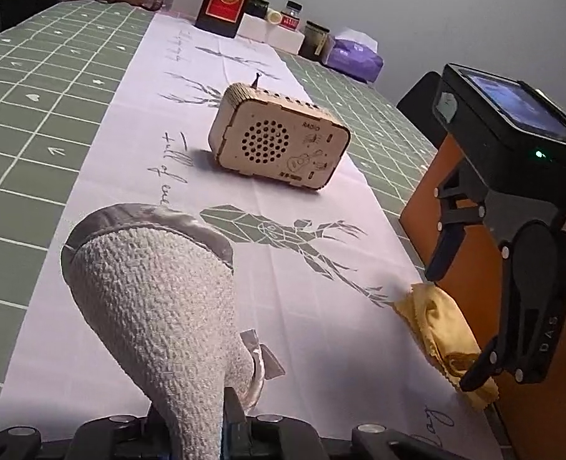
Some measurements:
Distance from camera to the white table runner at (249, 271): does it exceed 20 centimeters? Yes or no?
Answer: yes
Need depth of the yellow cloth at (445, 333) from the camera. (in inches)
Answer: 12.7 inches
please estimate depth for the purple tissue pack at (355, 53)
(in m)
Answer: 1.161 meters
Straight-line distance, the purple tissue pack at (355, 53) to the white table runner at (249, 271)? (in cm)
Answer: 101.4 centimeters
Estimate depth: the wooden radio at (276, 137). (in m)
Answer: 0.400 meters
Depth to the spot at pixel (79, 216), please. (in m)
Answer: 0.273 meters
